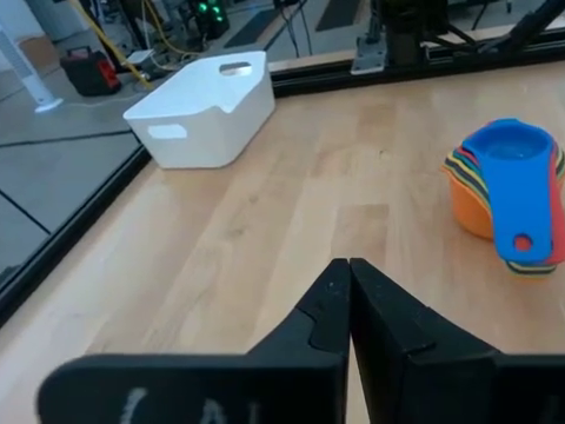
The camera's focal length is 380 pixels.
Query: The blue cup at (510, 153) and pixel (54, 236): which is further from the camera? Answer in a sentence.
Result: Pixel (54, 236) is the farther one.
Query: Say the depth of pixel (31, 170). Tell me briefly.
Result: Somewhere near 2878 millimeters.
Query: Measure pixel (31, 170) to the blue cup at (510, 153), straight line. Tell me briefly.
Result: Roughly 3274 millimeters.
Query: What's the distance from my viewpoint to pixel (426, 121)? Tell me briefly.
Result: About 458 millimeters.
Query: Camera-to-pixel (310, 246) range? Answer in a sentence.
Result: It's about 347 millimeters away.
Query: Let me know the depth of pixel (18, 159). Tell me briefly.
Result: Roughly 3110 millimeters from the viewpoint.
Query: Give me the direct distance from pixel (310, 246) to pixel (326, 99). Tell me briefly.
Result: About 315 millimeters apart.
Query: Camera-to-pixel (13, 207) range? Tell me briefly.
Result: 2487 millimeters from the camera.
